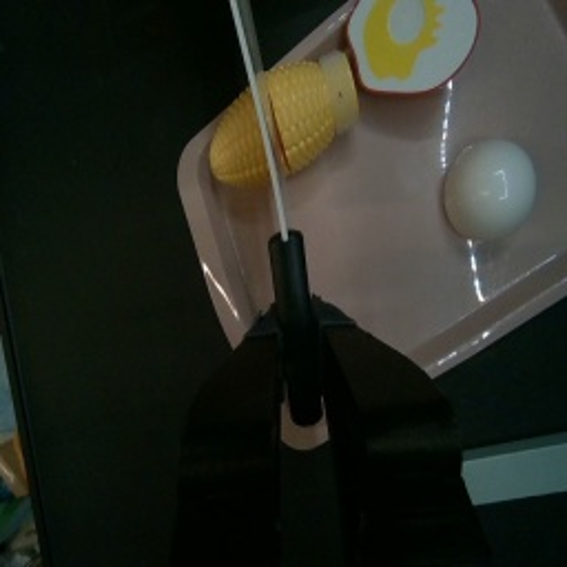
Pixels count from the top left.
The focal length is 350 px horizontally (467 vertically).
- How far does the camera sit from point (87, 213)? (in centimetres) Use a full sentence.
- Point (87, 213) appears at a camera distance of 25.1 cm.
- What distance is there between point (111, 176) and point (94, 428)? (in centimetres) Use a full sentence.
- From point (111, 176) to point (94, 428) it is 13.9 cm.
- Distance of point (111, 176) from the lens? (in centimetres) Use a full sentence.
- Looking through the camera, point (111, 176) is about 24.7 cm away.
